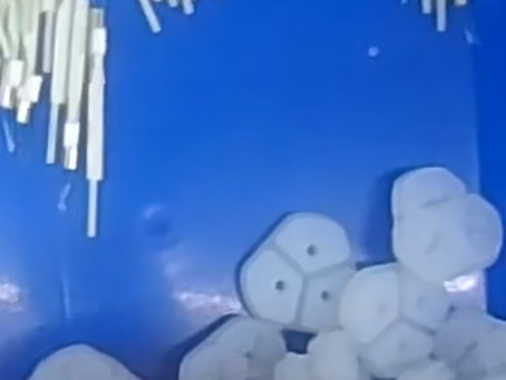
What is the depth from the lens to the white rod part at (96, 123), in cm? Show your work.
Edge pixels: (98, 11), (92, 237)
True size parallel to the image plane ≈ 7.0 cm
Size in pixels = √((98 − 92)² + (237 − 11)²) = 226 px
Focal length ≈ 1030 px
Depth = focal length × true size / size in pixels = 1030 × 7.0 / 226 = 31.9 cm
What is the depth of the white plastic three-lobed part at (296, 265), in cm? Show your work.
Edge pixels: (300, 211), (299, 332)
True size parallel to the image plane ≈ 3.8 cm
Size in pixels = √((300 − 299)² + (332 − 211)²) = 121 px
Depth = focal length × true size / size in pixels = 1030 × 3.8 / 121 = 32.3 cm
